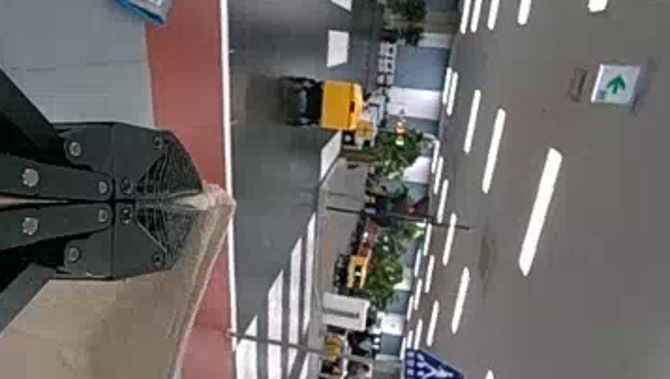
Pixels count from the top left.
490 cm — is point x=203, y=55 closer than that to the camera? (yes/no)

yes

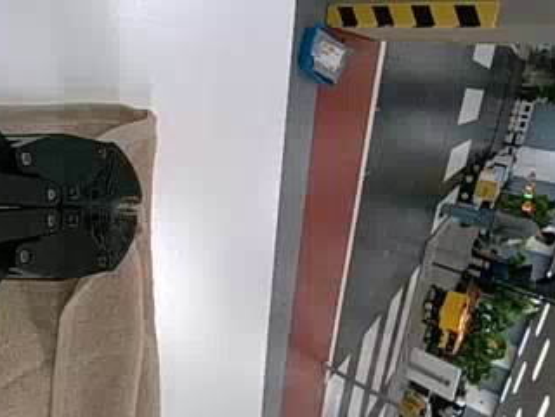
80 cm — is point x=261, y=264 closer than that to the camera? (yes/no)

yes

